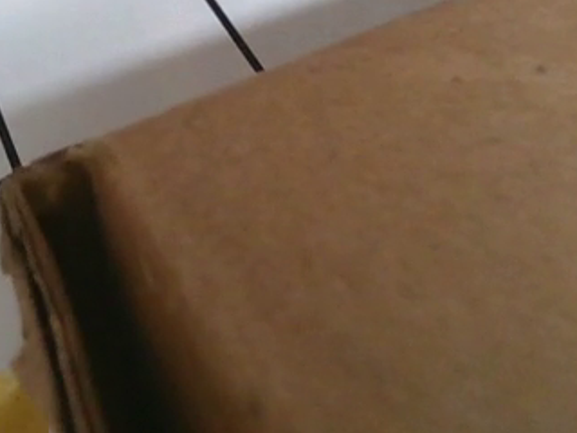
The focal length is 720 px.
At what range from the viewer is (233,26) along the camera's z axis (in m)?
0.290

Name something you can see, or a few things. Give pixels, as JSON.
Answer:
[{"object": "cardboard", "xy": [457, 255]}]

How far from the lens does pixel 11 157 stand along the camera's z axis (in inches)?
9.86

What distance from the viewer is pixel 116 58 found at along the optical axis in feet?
0.909

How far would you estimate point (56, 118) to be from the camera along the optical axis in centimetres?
26.1

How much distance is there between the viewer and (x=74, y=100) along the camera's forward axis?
0.872ft

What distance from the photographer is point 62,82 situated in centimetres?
27.0

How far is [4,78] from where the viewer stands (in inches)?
10.59

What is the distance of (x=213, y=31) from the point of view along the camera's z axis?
288mm
